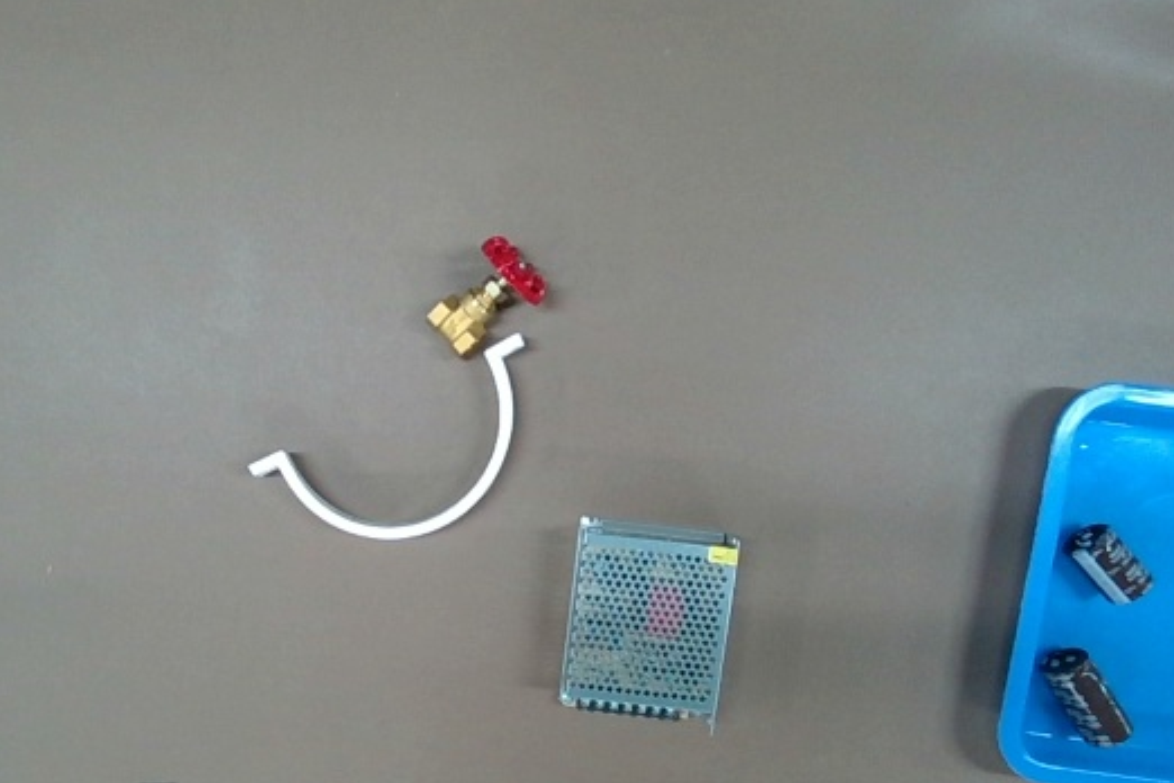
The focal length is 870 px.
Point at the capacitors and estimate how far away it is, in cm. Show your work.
Location: (1118, 561)
Edges: (1079, 530), (1139, 597)
Apparent size = sqrt((1139 - 1079)^2 + (597 - 530)^2) = 90 px
Real size: about 5.6 cm
Depth = focal length * real size / apparent size = 870 * 5.6 / 90 = 54.1 cm
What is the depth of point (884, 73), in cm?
55.3
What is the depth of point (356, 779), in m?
0.617
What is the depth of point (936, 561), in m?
0.586
